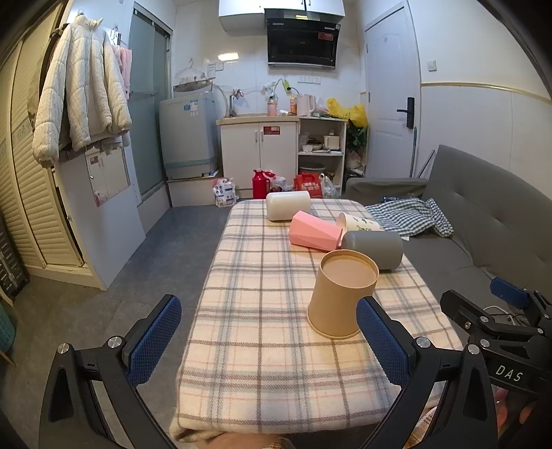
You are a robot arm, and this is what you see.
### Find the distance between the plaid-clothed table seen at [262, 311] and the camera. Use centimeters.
28.8 cm

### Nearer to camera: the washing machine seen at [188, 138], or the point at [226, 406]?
The point at [226, 406]

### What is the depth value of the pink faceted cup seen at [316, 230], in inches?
15.3 in

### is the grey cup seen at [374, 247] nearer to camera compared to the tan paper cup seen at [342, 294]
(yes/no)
No

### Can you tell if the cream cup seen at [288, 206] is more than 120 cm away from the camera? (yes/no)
No

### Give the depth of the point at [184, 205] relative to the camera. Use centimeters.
197.6 cm

